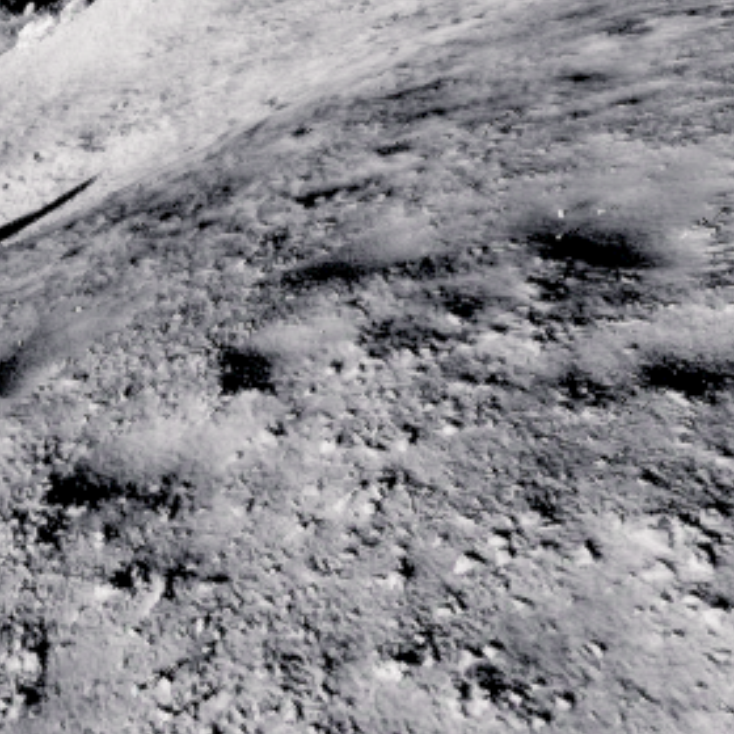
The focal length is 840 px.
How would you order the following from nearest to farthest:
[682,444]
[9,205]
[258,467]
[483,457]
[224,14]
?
[682,444]
[483,457]
[258,467]
[9,205]
[224,14]

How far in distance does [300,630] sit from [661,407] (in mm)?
1510

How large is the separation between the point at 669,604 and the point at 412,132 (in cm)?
659

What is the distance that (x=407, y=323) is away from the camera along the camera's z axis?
4522 millimetres

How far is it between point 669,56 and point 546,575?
6.31 m

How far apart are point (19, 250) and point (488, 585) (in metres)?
11.6

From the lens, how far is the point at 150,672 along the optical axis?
3008mm

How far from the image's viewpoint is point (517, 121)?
736 cm

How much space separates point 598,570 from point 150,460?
227 centimetres

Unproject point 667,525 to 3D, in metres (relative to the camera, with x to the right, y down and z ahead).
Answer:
(0.89, 0.44, 2.82)

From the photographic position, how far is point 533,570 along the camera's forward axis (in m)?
2.85

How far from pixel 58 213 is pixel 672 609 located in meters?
32.8

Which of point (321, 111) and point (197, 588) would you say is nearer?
point (197, 588)

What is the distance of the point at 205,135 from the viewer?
2844 centimetres

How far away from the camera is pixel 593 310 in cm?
401

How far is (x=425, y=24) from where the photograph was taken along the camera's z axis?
22484 mm

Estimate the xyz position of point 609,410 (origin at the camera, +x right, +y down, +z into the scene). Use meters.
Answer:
(0.90, 0.12, 3.38)

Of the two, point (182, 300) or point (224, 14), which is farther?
point (224, 14)

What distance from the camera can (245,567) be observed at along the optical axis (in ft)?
10.8

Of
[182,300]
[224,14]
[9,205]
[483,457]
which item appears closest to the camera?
[483,457]

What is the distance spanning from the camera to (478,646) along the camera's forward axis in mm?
2680

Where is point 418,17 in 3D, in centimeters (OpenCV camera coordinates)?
(170, -1161, 2626)
